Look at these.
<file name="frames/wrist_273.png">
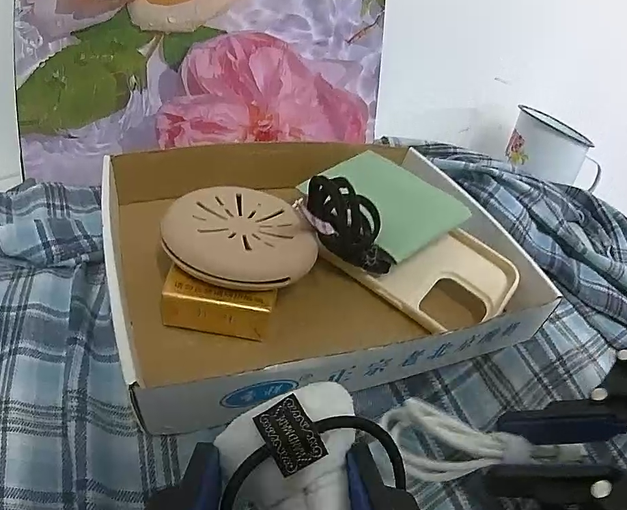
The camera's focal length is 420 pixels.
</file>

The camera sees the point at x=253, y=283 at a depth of 18.9 cm.
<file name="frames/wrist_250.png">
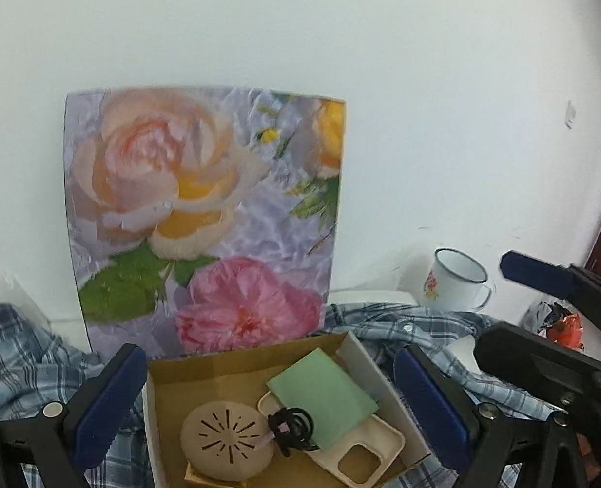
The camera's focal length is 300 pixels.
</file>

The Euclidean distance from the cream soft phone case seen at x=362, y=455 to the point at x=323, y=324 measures 17.9 cm.
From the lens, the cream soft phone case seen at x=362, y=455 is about 24.2 cm away.
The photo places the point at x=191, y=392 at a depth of 26.9 cm.
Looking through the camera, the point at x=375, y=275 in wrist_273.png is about 24.7 cm away.
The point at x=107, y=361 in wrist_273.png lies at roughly 17.2 cm from the camera.
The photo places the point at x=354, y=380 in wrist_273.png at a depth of 17.3 cm.
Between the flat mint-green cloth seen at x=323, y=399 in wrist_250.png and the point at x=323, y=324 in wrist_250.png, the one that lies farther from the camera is the point at x=323, y=324 in wrist_250.png.
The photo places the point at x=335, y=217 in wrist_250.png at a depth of 34.6 cm.
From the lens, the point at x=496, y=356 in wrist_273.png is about 22.8 cm away.
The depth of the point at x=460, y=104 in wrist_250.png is 42.3 cm.
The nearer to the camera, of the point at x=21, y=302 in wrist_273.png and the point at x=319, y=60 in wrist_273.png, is the point at x=21, y=302 in wrist_273.png.
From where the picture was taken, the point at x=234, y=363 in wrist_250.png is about 29.5 cm away.
